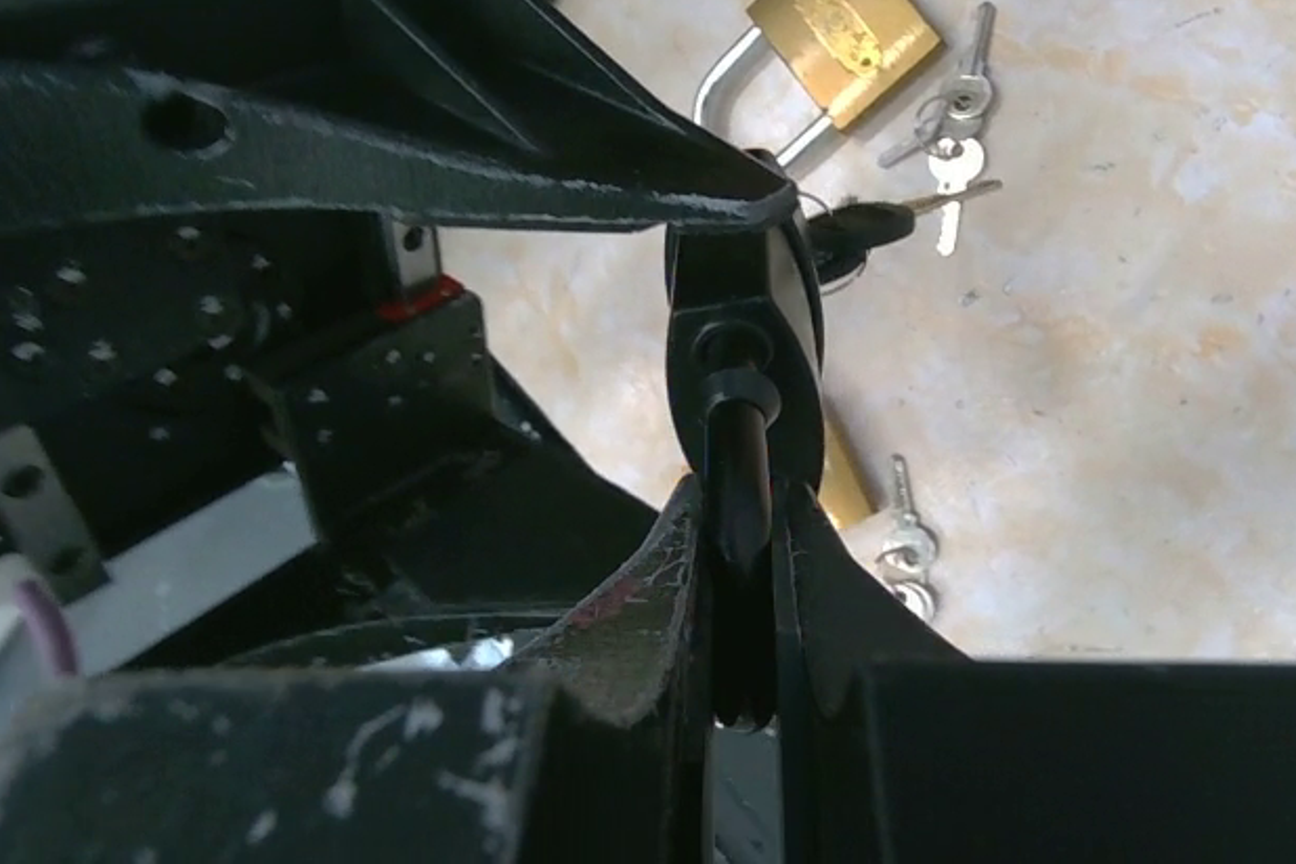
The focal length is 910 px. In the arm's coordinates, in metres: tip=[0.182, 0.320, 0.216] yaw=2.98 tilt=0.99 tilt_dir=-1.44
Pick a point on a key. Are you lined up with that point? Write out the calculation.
Key: pixel (957, 162)
Going straight down, the gripper lands at: (991, 454)
Gap right in the picture: about -0.010 m
Gap up in the picture: about 0.108 m
Picture right, in the arm's axes = (cos(yaw), sin(yaw)) = (cos(2.98), sin(2.98)) = (-0.987, 0.161)
Picture up, in the arm's axes = (-sin(yaw), cos(yaw)) = (-0.161, -0.987)
Move = gap right * picture right + gap up * picture up = -0.010 * (-0.987, 0.161) + 0.108 * (-0.161, -0.987) = (-0.008, -0.108) m
Target = tip + move = (0.182, 0.320) + (-0.008, -0.108) = (0.174, 0.212) m
Distance to move = sqrt((-0.008)^2 + (-0.108)^2) = 0.108 m
Lined up (within 0.02 m)? 0.108 >= 0.02, so no
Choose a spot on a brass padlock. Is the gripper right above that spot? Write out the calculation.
Brass padlock: pixel (839, 24)
Going straight down, the gripper lands at: (991, 454)
Gap right in the picture: about -0.051 m
Gap up in the picture: about 0.161 m
Picture right, in the arm's axes = (cos(yaw), sin(yaw)) = (cos(2.98), sin(2.98)) = (-0.987, 0.161)
Picture up, in the arm's axes = (-sin(yaw), cos(yaw)) = (-0.161, -0.987)
Move = gap right * picture right + gap up * picture up = -0.051 * (-0.987, 0.161) + 0.161 * (-0.161, -0.987) = (0.024, -0.167) m
Target = tip + move = (0.182, 0.320) + (0.024, -0.167) = (0.206, 0.153) m
Distance to move = sqrt(0.024^2 + (-0.167)^2) = 0.169 m
Lined up (within 0.02 m)? 0.169 >= 0.02, so no
